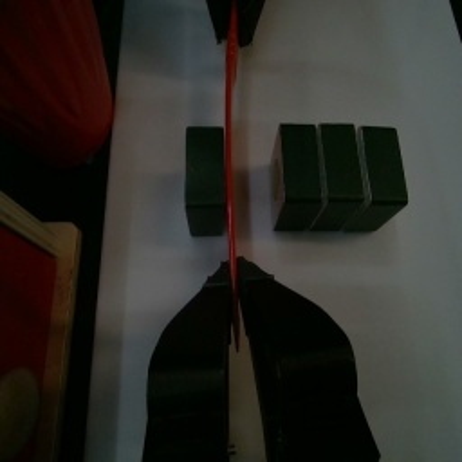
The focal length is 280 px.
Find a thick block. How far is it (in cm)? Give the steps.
Pixel: (204, 192)
Opposite edges: (186, 181), (224, 181)
Apparent size = 224 − 186 = 38 px
Physical size ≈ 1.8 cm
Depth = focal length × physical size / apparent size = 280 × 1.8 / 38 = 13.3 cm
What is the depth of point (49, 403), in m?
0.131
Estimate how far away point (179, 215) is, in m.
0.165
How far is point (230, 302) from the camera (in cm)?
10.9
